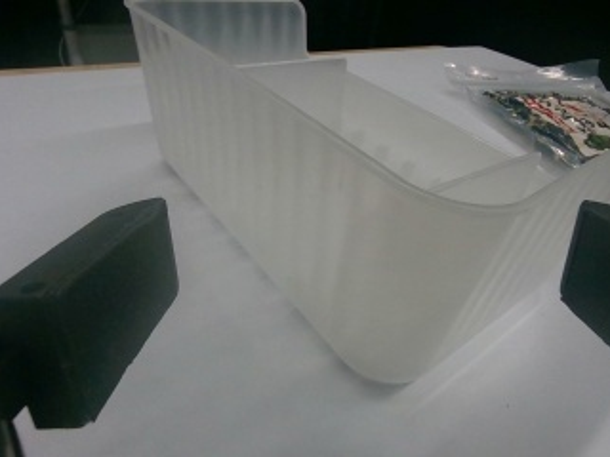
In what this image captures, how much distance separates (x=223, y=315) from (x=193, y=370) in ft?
0.092

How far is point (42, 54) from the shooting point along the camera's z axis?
1.784m

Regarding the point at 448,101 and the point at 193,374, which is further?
the point at 448,101

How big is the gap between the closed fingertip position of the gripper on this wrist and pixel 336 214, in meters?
0.019

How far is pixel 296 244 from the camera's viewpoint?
0.156 meters

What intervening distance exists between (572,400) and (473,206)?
11.9cm

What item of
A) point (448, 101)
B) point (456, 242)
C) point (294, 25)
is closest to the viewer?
point (456, 242)

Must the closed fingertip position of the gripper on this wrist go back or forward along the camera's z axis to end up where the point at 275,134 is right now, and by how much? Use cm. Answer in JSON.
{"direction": "forward", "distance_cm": 3.2}

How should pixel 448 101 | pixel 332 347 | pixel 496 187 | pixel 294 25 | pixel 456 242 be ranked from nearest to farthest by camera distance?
pixel 456 242 → pixel 332 347 → pixel 496 187 → pixel 294 25 → pixel 448 101

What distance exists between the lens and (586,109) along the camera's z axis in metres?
0.406

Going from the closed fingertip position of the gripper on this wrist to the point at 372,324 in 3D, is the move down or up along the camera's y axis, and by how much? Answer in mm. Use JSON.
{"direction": "down", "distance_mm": 36}

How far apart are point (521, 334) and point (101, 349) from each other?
0.177m

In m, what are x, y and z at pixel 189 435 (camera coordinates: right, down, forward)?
(-0.037, 0.067, 0.138)

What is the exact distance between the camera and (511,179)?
19.1 cm

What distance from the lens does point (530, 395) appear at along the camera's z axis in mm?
157

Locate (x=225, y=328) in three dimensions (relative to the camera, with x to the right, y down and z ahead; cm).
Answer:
(-3.2, 4.1, 17.4)

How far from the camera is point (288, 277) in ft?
0.571

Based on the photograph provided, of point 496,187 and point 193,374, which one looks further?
point 496,187

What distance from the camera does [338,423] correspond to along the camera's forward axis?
0.144 meters

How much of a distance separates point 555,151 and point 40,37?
6.619ft

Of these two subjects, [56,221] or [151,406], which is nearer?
[151,406]

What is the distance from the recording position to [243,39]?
27.0 centimetres

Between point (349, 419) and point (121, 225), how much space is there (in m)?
0.107

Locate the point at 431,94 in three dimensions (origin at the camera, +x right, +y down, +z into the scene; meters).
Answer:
(0.142, -0.150, 0.451)

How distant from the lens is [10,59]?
1.767 metres

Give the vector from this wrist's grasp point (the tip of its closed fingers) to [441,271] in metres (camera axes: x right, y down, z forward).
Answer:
(0.022, 0.016, 0.000)

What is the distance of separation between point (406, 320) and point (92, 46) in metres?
1.774
